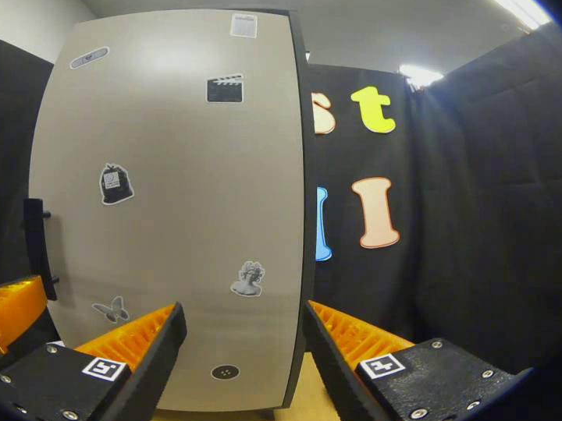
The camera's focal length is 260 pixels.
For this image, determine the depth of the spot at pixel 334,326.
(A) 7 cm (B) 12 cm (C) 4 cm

B

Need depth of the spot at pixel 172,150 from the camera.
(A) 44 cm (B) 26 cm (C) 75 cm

B

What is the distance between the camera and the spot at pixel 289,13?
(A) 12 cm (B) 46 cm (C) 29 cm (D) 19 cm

C

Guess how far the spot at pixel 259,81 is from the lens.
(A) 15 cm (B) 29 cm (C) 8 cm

B

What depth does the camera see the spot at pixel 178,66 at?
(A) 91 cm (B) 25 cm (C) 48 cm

B

